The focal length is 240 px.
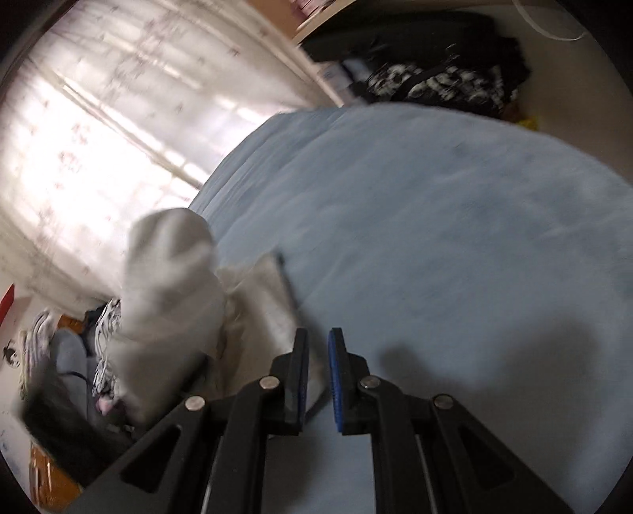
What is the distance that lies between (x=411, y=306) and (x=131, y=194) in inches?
57.39

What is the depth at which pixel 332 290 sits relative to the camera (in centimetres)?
24.8

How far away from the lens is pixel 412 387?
148 mm

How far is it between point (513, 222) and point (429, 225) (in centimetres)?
8.0

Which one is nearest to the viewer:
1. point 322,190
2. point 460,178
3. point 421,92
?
point 460,178

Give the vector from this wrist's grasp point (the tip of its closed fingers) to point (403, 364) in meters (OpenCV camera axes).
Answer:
(0.062, 0.031, 0.032)

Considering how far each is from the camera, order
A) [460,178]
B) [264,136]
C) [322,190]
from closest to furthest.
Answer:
1. [460,178]
2. [322,190]
3. [264,136]

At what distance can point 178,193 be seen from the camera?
1.15 metres

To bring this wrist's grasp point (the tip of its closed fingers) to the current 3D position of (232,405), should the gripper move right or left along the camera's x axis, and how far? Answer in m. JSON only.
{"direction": "left", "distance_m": 0.029}

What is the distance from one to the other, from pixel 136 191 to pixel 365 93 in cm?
125.5

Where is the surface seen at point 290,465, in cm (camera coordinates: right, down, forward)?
(-2.5, 17.5, 16.7)

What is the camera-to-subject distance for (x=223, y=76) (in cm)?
78.7

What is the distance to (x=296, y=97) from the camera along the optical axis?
0.91 meters

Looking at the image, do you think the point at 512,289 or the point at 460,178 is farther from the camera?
the point at 460,178

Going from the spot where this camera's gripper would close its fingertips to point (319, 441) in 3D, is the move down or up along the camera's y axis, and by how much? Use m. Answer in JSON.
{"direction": "down", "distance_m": 0.105}

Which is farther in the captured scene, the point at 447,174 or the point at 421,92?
the point at 421,92

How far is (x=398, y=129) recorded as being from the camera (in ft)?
1.01

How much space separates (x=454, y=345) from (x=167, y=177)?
141.7 centimetres

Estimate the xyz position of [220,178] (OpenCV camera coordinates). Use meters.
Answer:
(-0.397, -0.383, 0.884)

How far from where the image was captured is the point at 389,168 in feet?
0.92

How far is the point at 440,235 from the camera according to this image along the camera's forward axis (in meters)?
0.19

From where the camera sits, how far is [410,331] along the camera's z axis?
17.0 centimetres

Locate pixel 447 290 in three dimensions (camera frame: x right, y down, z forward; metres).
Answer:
(0.099, 0.014, 0.166)

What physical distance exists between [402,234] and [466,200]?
2.87 inches

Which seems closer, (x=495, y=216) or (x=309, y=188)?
(x=495, y=216)

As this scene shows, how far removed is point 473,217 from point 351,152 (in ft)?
0.80

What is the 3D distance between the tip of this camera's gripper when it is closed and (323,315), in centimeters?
11.0
